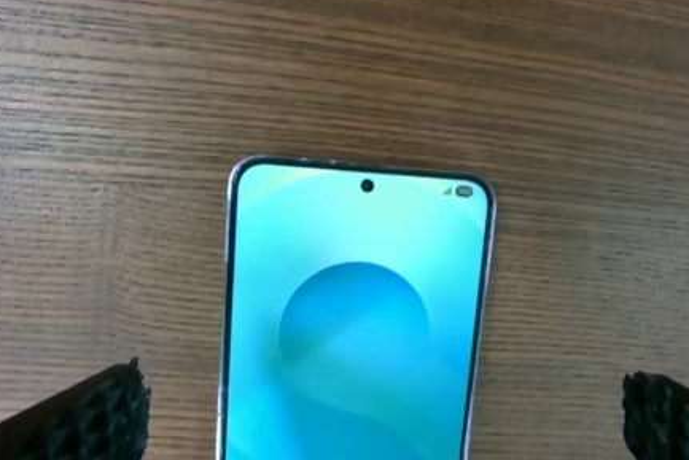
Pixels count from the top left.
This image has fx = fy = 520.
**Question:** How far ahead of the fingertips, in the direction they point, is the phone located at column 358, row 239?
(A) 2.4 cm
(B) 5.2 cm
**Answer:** (B) 5.2 cm

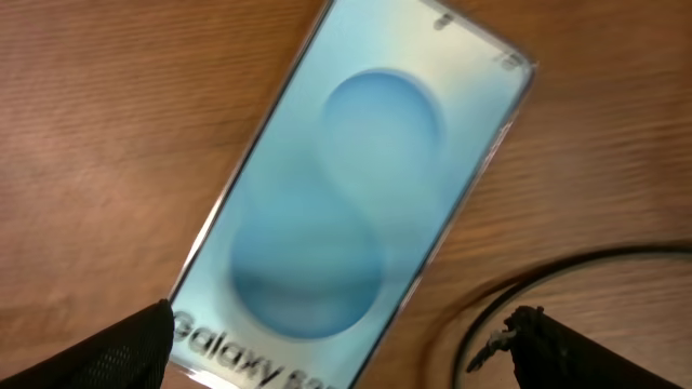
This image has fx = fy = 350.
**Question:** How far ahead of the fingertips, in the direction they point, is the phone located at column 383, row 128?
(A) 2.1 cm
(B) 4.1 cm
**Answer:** (B) 4.1 cm

